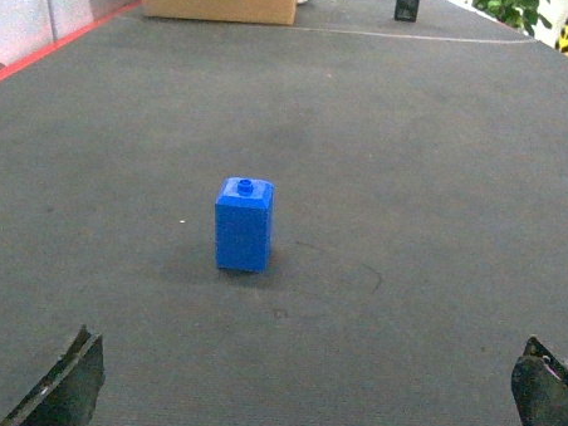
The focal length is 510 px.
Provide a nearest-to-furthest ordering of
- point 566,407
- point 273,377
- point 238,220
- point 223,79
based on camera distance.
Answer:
point 566,407 → point 273,377 → point 238,220 → point 223,79

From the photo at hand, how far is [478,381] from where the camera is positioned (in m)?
0.364

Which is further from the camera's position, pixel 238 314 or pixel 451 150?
pixel 451 150

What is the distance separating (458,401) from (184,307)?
0.709 ft

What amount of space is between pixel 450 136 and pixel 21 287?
0.630 metres

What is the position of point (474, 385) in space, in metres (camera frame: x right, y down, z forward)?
(0.134, 0.122, 0.361)

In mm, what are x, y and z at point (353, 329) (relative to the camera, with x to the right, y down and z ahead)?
(54, 92, 400)

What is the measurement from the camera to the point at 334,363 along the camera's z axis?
14.54 inches

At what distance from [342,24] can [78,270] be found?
4.512 ft

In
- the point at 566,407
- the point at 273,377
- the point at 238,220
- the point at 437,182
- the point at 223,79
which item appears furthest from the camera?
the point at 223,79

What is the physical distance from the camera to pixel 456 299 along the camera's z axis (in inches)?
17.31

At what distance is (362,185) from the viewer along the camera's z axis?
62.3 centimetres

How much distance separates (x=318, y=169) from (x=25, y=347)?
407mm

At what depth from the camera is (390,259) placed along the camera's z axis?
487mm

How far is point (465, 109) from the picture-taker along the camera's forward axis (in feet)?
2.984

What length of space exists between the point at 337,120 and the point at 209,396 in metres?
0.572

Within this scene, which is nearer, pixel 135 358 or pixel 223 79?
pixel 135 358

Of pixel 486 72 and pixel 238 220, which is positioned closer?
pixel 238 220

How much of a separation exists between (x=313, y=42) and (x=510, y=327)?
1.078 meters

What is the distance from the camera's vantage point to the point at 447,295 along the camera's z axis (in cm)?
44.4

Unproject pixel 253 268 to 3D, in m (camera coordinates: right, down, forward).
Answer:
(-0.028, 0.049, 0.452)

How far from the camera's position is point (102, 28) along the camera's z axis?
1369 mm

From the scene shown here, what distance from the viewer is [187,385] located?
1.134ft
